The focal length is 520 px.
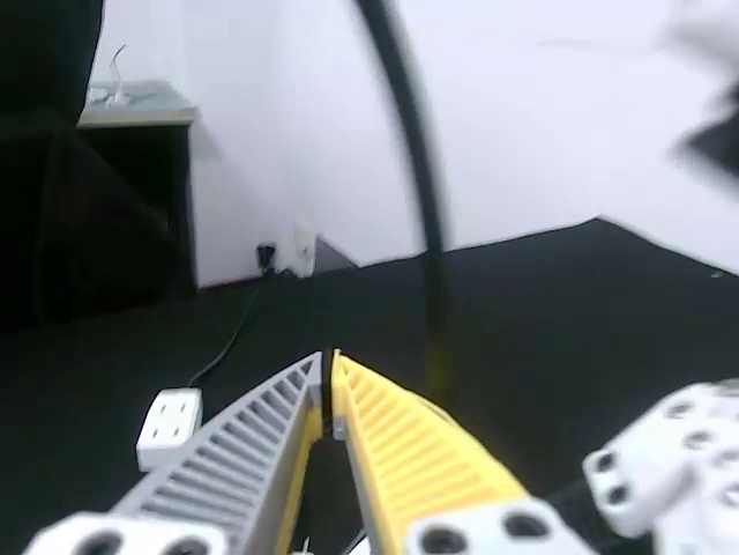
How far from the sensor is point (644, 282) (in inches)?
23.14

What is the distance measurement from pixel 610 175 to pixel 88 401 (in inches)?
29.99

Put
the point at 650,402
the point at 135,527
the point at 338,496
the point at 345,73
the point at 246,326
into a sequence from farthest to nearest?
the point at 345,73, the point at 246,326, the point at 650,402, the point at 338,496, the point at 135,527

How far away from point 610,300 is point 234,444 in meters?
0.533

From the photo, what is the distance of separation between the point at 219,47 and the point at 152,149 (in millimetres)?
423

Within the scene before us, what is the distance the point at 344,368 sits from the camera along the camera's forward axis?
0.120 meters

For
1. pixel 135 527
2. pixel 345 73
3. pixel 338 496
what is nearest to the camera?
pixel 135 527

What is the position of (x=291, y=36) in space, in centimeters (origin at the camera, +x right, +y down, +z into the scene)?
(-18.8, -67.3, 151.7)

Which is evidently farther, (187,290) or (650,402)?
(187,290)

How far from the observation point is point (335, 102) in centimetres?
143.4

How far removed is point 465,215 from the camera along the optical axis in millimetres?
1075

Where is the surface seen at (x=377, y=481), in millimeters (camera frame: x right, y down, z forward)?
(3, 35, 87)

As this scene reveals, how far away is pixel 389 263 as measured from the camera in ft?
1.939

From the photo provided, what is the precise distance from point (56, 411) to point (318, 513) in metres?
0.192

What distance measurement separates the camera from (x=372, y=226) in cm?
145.9

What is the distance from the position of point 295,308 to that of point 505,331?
193 millimetres

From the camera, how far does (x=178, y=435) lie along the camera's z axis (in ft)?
1.002

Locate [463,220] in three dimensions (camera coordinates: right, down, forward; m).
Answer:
(0.220, -0.104, 1.084)

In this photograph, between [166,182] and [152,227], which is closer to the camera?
[152,227]

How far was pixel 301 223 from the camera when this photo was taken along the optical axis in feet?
5.933

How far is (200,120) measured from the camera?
1895mm

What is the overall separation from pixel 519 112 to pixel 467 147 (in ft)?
0.453

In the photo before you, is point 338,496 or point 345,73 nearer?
point 338,496
